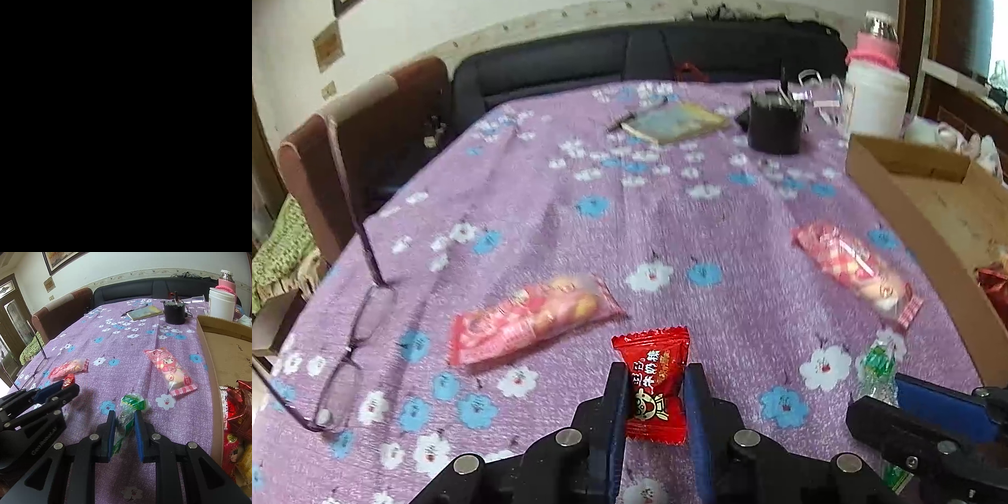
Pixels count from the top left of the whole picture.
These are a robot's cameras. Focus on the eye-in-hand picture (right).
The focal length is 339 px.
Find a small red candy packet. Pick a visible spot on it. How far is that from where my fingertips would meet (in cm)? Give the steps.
Where the fingertips would meet: pixel (653, 371), depth ≈ 13.1 cm
Small red candy packet: pixel (656, 383), depth ≈ 11.5 cm
Forward = object depth - fingertip depth = 11.5 - 13.1 = -1.6 cm
Right of the fingertips ≈ 0.1 cm
Down from the fingertips ≈ 0.0 cm
Distance = √(forward² + right² + down²) = √((-1.6)² + 0.1² + 0.0²) = 1.6 cm
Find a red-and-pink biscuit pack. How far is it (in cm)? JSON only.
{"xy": [533, 317], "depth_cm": 16.2}
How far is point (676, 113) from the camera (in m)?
0.385
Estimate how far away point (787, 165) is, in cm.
29.6
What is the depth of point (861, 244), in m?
0.183
